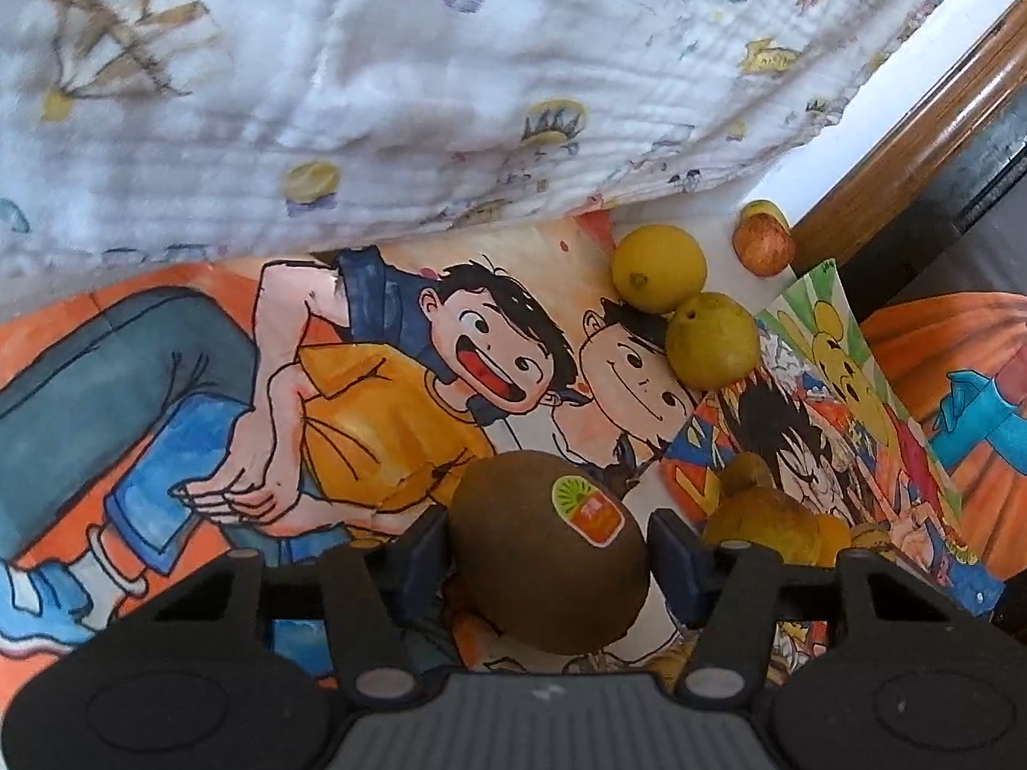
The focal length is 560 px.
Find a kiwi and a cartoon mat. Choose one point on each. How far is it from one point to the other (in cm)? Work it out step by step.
Kiwi: pixel (546, 548), depth ≈ 12.7 cm
Cartoon mat: pixel (167, 344), depth ≈ 13.2 cm
Offset across the image ≈ 11.8 cm
Depth offset = 13.2 - 12.7 = 0.5 cm
Distance = √(offset across the image² + depth offset²) = √(11.8² + 0.5²) = 11.8 cm
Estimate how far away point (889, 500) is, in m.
0.396
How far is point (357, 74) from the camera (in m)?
0.098
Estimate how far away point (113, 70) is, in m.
0.060
